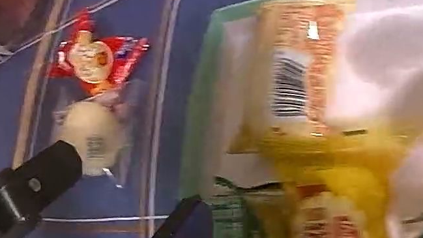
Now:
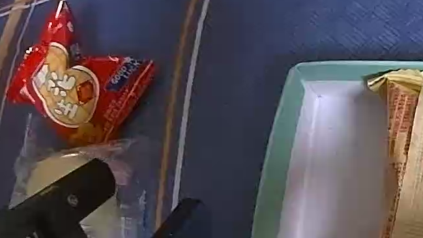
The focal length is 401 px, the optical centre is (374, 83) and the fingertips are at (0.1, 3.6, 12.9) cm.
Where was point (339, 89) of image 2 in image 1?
[244, 24]
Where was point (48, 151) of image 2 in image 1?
[77, 101]
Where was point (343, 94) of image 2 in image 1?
[247, 27]
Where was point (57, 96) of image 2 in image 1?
[84, 62]
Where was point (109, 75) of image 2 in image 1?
[118, 48]
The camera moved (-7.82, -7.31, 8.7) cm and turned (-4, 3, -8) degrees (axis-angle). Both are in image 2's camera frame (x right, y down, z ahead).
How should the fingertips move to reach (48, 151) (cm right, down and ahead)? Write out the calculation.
Match in image 1: (77, 101)
Lens distortion: too large to triangulate
Depth ≈ 16.5 cm
Right of the camera ≈ -18.1 cm
Down from the camera ≈ 3.7 cm
From the fingertips = (right, down, depth) − fingertips = (-18.1, 3.7, 16.5) − (0.1, 3.6, 12.9) = (-18.2, 0.1, 3.6) cm
If I closed now, would that point be between the fingertips? no
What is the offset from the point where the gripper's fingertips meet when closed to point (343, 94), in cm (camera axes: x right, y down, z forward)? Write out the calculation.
Match in image 1: (247, 27)
Lens distortion: small
With the camera's turn undone = (247, 27) rotated by (4, -3, 8) degrees = (233, -22)
Disparity in y = -22 − 94 = -116 px
Pixels from centre = -22 − 83 = -105 px
Depth = (focal length × move down − pixels from centre × move ahead) ÷ disparity = (401 × (-7.31) − (-105) × 8.7) ÷ (-116) = (-2931.31 − (-913.5)) ÷ (-116) = -2017.81 ÷ (-116) = 17.4 cm
Right of the camera = (x − centre x) × depth ÷ focal length = (343 − 374) × 17.4 ÷ 401 = -1.3 cm
Down from the camera = (y − centre y) × depth ÷ focal length = (94 − 83) × 17.4 ÷ 401 = 0.5 cm
From the fingertips = (right, down, depth) − fingertips = (-1.3, 0.5, 17.4) − (0.1, 3.6, 12.9) = (-1.4, -3.1, 4.5) cm
If I closed now, would that point be between the fingertips? no
